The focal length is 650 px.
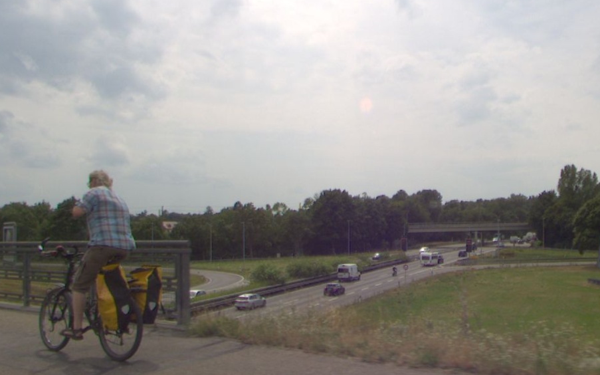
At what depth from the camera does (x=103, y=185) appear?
23.3 feet

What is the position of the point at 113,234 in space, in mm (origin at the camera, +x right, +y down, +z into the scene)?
(-1830, 458, 6811)

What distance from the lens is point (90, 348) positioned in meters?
7.53

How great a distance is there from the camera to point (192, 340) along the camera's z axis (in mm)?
7798

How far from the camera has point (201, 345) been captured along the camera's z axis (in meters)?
7.46

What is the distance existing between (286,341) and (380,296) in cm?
7256

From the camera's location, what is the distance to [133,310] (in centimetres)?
639

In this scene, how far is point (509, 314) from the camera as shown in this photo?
65166 millimetres

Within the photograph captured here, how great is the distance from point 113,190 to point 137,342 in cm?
151

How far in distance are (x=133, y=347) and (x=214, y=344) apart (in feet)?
2.81

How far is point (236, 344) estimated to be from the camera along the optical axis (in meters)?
7.48

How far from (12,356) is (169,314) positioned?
2048mm

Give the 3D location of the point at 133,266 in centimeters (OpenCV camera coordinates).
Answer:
(-168, 78, 694)

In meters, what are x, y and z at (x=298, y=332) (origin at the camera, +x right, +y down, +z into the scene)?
(0.00, 1.69, 7.89)

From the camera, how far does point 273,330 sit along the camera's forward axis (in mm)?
7638

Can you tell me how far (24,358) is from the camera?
7.29 m

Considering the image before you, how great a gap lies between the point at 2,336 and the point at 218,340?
2.93 m

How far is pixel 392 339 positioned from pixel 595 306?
225ft
